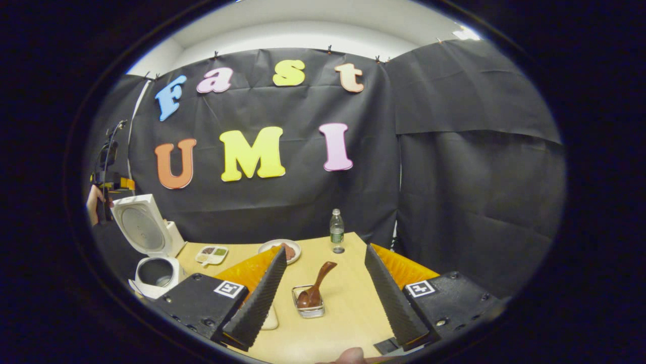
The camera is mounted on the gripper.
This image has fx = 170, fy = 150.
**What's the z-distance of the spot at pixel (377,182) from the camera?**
The spot at pixel (377,182) sits about 1.015 meters away.

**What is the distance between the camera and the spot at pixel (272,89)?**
The depth is 0.776 meters.

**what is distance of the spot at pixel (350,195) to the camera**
The spot at pixel (350,195) sits about 0.980 meters away.

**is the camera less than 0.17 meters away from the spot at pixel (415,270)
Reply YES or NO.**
YES

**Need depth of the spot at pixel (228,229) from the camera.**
The camera is 0.792 meters from the spot at pixel (228,229).

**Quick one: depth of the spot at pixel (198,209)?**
The camera is 0.726 meters from the spot at pixel (198,209).

